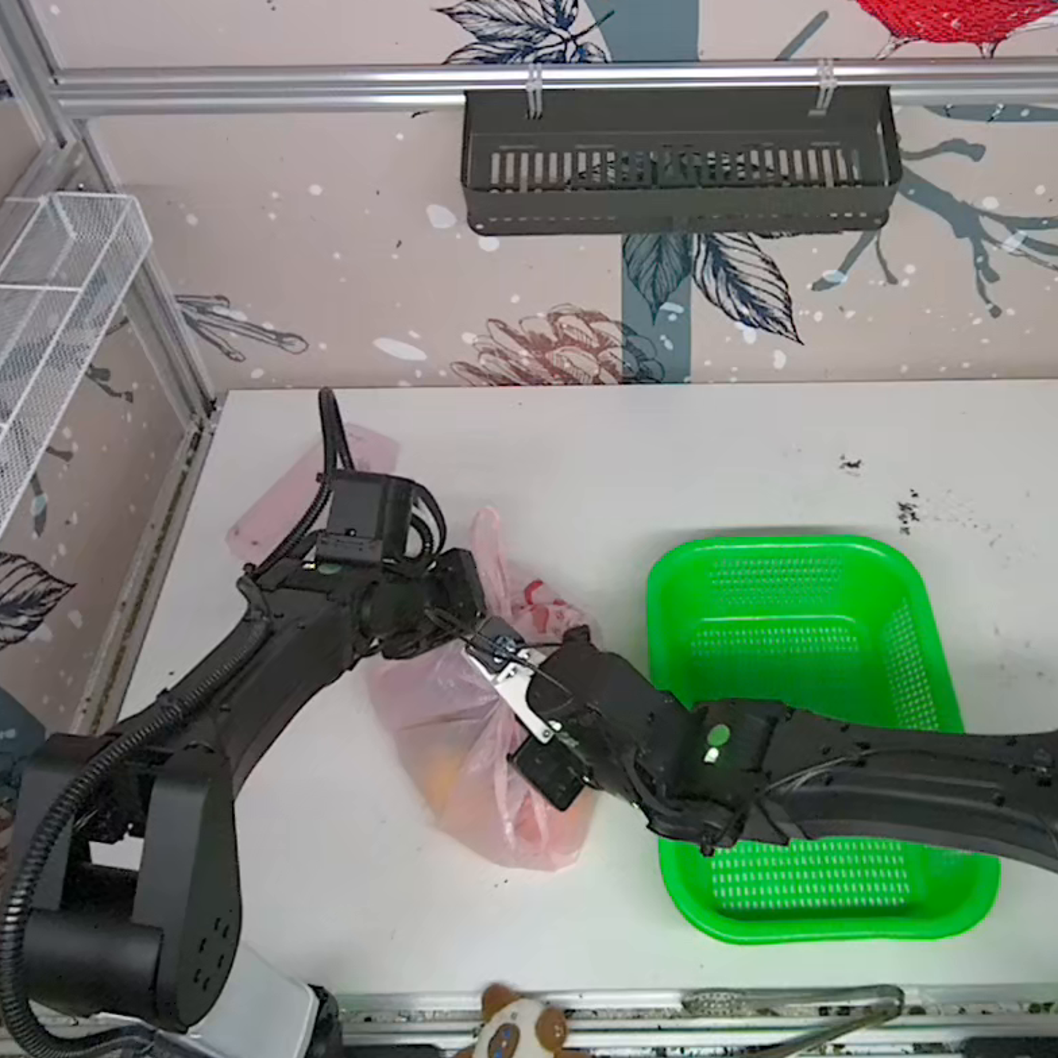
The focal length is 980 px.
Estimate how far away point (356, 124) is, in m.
1.022
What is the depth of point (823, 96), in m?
0.944
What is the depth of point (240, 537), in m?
1.080
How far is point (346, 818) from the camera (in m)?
0.901
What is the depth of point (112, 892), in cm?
45.9
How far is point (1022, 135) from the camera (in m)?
1.040
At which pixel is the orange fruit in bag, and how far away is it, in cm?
(440, 784), 85.9 cm
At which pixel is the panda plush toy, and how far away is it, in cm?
(520, 1057), 73.8 cm
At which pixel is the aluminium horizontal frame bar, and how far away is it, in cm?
(518, 78), 94.0 cm
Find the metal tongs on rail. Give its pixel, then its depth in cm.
(729, 1001), 80.4 cm
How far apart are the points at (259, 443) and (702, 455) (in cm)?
54.9
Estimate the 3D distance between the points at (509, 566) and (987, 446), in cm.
60.5
